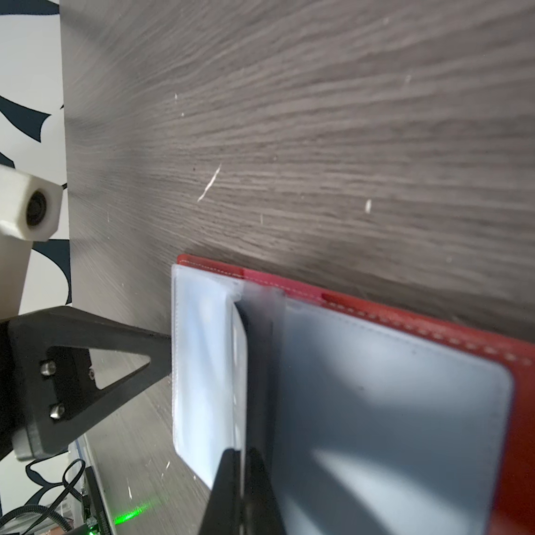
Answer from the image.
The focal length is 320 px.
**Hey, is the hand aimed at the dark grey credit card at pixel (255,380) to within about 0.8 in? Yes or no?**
Yes.

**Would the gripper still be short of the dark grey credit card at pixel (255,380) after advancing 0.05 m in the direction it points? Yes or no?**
No.

